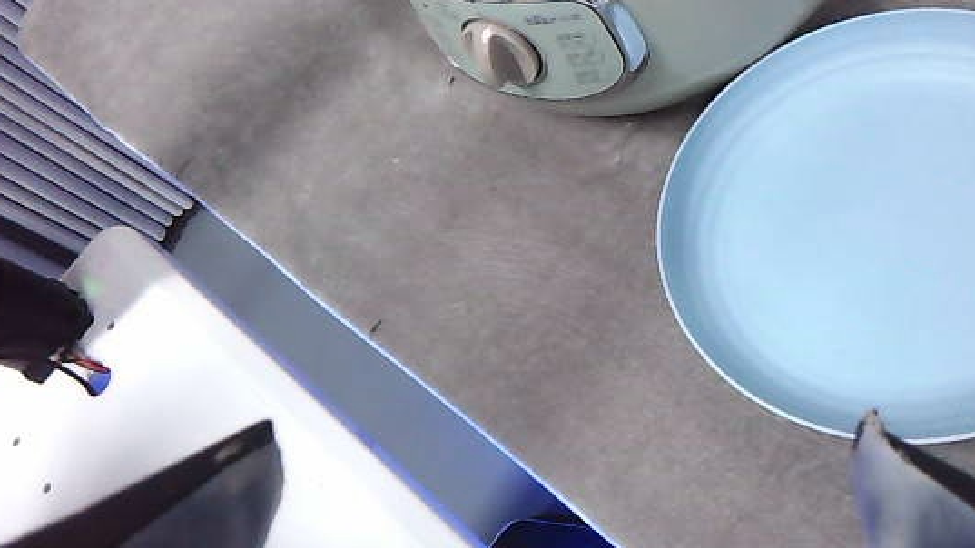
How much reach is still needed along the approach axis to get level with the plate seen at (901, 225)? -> about 22.8 cm
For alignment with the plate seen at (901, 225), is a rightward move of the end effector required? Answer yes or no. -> yes
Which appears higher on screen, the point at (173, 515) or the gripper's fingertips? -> the gripper's fingertips
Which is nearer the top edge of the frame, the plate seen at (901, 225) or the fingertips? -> the plate seen at (901, 225)
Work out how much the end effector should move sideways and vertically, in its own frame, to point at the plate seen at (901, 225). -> right: 14.5 cm / down: 3.4 cm
